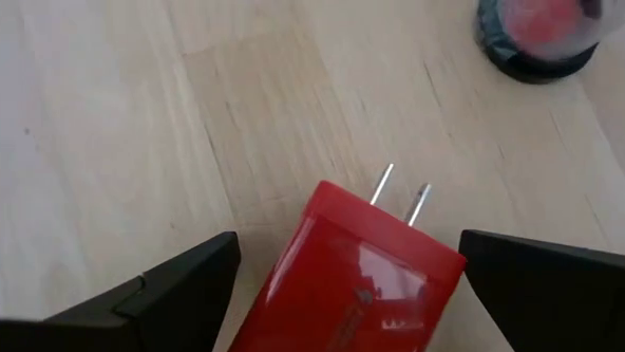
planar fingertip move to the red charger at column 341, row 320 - 5 millimeters left; 4 millimeters down.
